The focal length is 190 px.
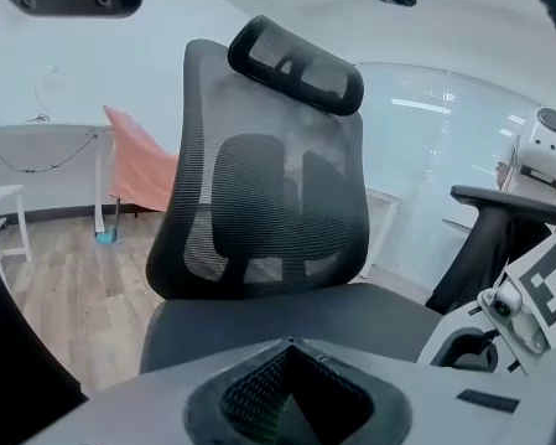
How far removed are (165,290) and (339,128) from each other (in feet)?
1.840

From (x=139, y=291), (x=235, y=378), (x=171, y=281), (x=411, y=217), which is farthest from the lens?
(x=411, y=217)

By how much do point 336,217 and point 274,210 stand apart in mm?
158

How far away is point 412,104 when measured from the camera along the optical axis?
1.706m

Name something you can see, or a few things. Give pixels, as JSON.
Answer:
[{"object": "mesh backrest", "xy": [268, 196]}]

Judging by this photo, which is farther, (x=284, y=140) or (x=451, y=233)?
(x=451, y=233)

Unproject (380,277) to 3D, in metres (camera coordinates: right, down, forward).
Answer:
(1.077, 0.553, 1.726)

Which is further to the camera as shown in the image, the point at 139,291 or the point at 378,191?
the point at 378,191

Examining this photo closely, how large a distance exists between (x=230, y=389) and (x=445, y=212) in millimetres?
2318

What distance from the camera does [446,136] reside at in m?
1.510

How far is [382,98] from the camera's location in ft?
6.314

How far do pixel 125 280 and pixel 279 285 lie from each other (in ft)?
3.063

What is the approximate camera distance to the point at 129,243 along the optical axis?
117.8 centimetres

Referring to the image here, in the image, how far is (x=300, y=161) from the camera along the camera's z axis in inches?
15.79

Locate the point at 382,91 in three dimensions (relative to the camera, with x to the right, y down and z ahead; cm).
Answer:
(123.5, -167.3, 191.6)

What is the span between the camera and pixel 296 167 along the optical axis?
1.287 ft

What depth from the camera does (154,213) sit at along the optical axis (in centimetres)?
187.3

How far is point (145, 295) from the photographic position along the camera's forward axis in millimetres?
743
